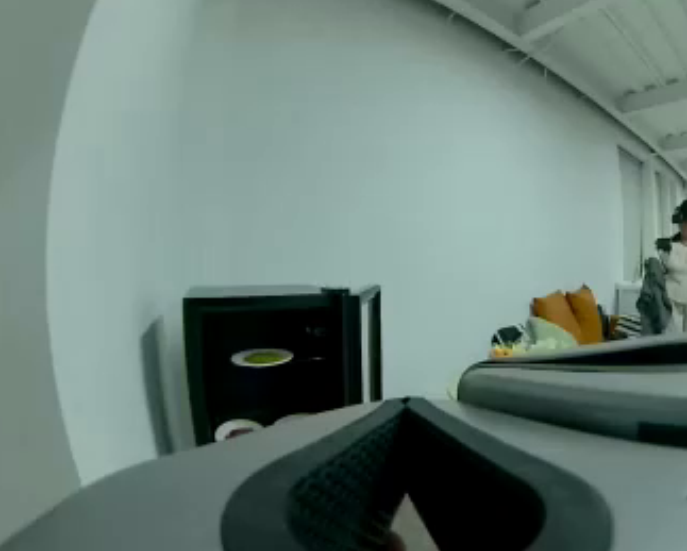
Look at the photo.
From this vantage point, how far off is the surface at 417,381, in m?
1.672 m
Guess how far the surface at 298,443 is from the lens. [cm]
8.4 cm
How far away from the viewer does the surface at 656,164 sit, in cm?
318.2 cm
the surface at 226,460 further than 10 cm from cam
no
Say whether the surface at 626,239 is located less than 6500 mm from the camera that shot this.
yes
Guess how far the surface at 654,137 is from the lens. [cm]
284.5 cm
